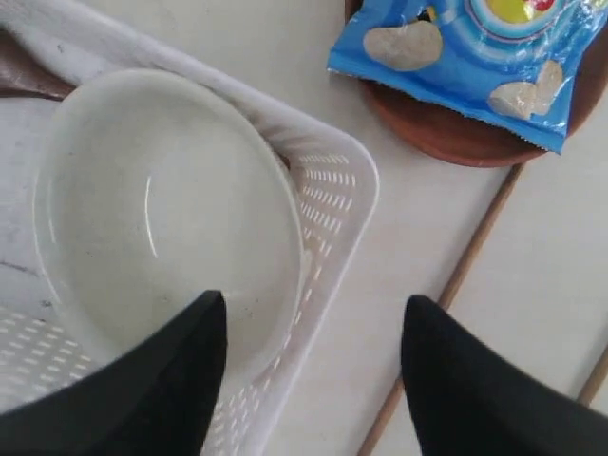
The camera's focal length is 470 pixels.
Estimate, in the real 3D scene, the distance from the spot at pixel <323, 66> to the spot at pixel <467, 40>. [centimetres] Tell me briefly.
Looks like 7.1 cm.
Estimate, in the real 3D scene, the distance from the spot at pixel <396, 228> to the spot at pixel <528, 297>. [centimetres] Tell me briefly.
Looks like 9.5 cm.
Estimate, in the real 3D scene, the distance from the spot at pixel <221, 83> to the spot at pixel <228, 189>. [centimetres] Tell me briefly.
Looks like 9.1 cm.
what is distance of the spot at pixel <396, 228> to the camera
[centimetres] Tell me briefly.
I'd say 26.4 cm.
